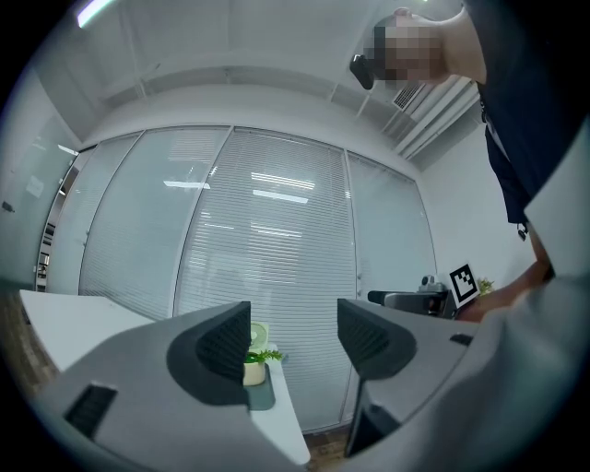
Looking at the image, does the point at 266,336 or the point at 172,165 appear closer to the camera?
the point at 266,336

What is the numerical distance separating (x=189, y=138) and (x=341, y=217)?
1.416m

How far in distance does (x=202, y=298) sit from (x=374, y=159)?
173.2 centimetres

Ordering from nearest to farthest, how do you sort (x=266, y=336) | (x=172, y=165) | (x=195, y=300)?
(x=266, y=336) < (x=195, y=300) < (x=172, y=165)

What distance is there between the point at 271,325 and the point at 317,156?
1.220 meters

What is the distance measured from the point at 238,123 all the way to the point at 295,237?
1137 mm

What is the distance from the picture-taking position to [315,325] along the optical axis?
64.9 cm

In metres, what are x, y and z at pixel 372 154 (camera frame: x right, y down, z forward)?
(0.793, -0.830, 1.159)

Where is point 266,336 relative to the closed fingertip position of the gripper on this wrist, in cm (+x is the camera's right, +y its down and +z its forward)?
(-12.2, 36.9, 39.1)

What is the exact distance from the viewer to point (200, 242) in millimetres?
700

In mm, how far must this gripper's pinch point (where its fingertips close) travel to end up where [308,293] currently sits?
643

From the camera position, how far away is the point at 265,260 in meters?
0.731

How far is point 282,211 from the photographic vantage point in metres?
0.830

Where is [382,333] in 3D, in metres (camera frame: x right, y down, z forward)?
(0.039, 0.043, 0.047)

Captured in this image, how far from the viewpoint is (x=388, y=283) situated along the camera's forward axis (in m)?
0.781

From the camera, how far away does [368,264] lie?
0.795m

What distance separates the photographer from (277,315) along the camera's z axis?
64.7 centimetres

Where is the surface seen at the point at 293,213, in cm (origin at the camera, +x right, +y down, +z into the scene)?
(-0.2, -14.3, 83.7)

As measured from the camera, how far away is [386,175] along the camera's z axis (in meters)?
1.120

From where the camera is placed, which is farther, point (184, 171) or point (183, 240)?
point (184, 171)

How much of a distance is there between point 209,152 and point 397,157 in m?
1.936

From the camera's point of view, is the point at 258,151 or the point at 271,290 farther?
the point at 258,151

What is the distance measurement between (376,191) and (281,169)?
78.5 cm

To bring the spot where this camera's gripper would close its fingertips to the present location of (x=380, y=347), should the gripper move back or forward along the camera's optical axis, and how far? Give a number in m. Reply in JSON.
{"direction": "back", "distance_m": 0.063}

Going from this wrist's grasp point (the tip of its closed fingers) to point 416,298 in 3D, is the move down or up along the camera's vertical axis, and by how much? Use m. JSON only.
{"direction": "down", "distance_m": 0.037}

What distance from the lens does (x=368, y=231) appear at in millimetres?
869

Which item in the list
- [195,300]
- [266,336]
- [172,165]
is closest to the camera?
[266,336]
